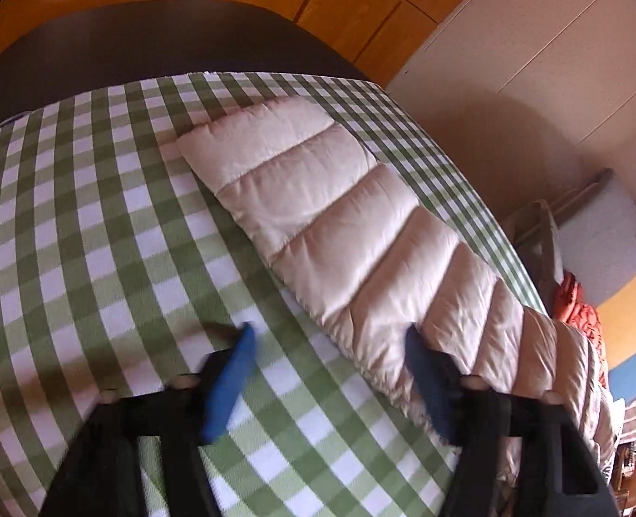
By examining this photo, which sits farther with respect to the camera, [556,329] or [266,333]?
[556,329]

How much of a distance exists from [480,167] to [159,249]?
1.228 metres

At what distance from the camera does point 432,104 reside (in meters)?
1.017

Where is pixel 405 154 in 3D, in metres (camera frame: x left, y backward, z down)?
(-0.082, -0.243, -0.099)

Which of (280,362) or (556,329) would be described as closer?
(280,362)

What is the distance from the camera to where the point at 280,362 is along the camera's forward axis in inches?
4.27

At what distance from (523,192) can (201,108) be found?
3.951 feet

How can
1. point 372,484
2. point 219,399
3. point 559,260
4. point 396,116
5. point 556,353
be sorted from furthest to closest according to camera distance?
1. point 559,260
2. point 396,116
3. point 556,353
4. point 372,484
5. point 219,399

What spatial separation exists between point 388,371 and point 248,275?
0.076 metres

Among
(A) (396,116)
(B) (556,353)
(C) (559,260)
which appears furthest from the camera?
(C) (559,260)

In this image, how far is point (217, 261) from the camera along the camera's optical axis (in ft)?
0.382

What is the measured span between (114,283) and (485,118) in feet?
4.102

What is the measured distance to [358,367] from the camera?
0.395 feet

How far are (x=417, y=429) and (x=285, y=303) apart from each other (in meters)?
0.094

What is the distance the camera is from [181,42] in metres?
0.205

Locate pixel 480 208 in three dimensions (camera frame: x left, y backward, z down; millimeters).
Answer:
(-182, -273, -56)

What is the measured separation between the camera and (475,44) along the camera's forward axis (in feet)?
2.450

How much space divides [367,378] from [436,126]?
1.234m

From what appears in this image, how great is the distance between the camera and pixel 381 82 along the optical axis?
1044mm

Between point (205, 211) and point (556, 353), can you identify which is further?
point (556, 353)

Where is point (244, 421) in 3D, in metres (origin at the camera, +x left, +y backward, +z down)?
(0.028, -0.091, 0.062)

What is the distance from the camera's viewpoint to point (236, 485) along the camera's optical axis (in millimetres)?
75

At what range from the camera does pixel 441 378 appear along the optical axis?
0.075 m
